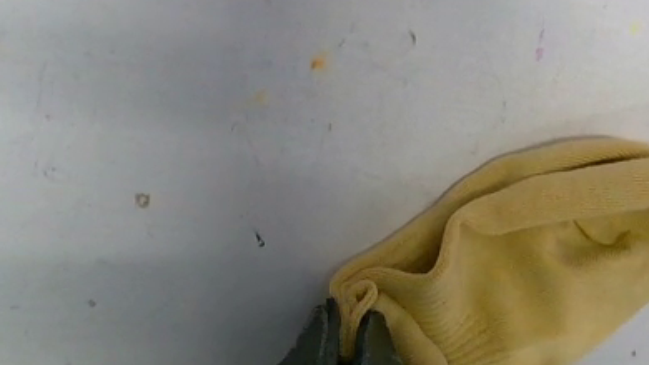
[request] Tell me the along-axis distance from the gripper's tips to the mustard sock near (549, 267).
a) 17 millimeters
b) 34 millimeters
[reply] a)
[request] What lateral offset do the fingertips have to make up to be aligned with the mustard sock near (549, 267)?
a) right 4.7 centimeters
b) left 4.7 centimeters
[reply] a)
